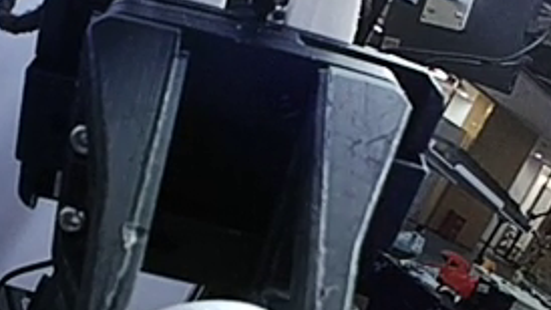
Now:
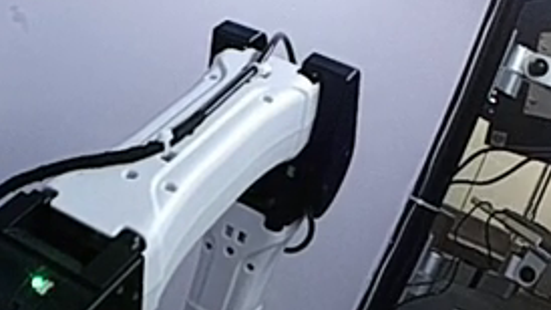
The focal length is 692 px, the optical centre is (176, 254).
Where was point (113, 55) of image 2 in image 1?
out of view
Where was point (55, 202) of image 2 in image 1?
moved
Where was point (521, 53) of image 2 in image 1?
out of view
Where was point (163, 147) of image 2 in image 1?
moved
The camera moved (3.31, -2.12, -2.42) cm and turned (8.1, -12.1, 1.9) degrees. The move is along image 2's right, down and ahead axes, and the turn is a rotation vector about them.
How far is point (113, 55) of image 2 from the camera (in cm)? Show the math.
Same point in image 1: out of view, so can't triangulate
Estimated depth ~ 71.0 cm
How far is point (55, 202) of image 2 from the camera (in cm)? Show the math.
Same point in image 1: it moved, so can't triangulate
Estimated depth ~ 29.2 cm
